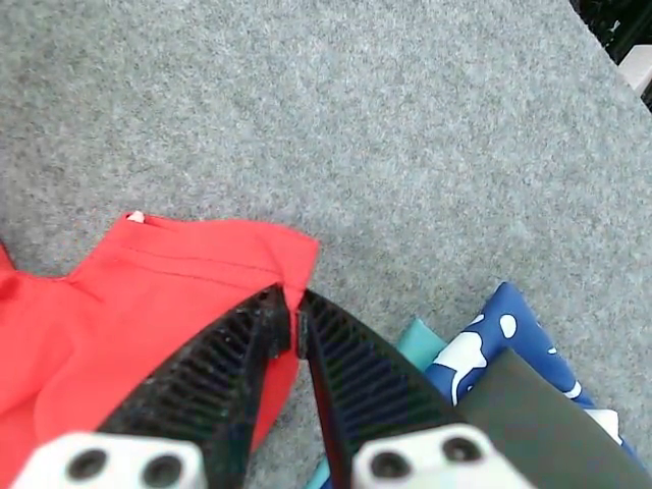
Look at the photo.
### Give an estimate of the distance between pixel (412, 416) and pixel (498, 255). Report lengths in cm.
About 17.1 centimeters apart.

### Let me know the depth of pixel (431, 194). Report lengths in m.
Looks like 0.230 meters.

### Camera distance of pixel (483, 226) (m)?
About 0.238 meters from the camera.

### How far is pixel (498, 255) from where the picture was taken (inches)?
9.5 inches.

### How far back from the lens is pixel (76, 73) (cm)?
19.0 centimeters or so.

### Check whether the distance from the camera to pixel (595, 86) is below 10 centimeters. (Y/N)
N

